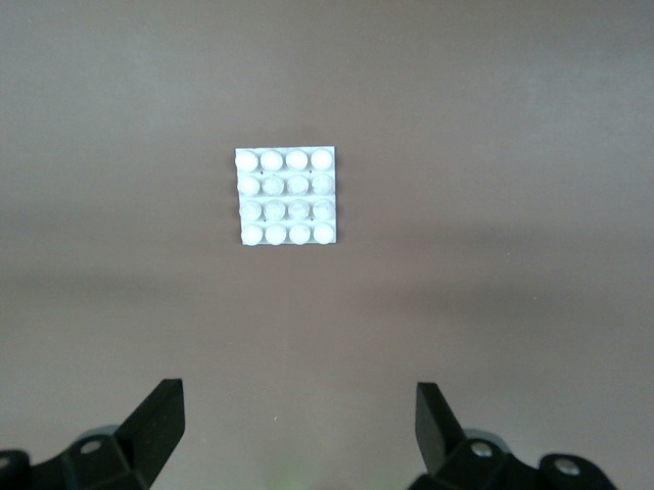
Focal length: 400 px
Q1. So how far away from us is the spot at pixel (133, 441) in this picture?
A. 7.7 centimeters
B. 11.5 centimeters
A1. B. 11.5 centimeters

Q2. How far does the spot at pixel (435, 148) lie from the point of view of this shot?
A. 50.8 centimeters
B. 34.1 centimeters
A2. A. 50.8 centimeters

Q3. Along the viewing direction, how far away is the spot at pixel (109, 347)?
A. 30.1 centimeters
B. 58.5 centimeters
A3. B. 58.5 centimeters

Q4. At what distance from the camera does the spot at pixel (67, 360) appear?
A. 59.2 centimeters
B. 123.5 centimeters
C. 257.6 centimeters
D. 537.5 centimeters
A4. A. 59.2 centimeters

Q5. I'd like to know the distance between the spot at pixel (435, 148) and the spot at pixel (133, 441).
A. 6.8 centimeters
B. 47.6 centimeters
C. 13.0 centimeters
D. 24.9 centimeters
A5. B. 47.6 centimeters

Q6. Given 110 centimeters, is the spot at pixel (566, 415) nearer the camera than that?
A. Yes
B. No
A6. A. Yes

